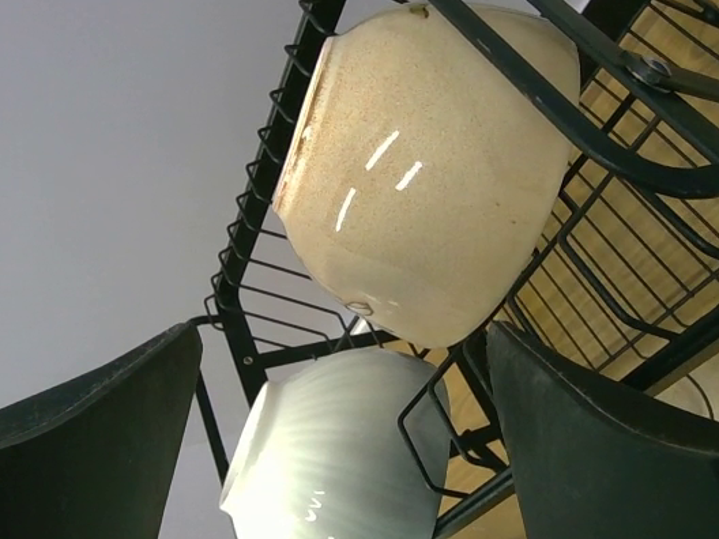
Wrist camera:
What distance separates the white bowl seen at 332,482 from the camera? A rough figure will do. Around 19 centimetres.
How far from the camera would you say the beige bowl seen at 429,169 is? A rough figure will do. Around 14 centimetres.
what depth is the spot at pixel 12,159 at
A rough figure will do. Around 31 centimetres.
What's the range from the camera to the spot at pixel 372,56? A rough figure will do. Around 14 centimetres.
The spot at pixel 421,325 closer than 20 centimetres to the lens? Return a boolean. True
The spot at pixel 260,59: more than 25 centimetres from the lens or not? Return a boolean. True
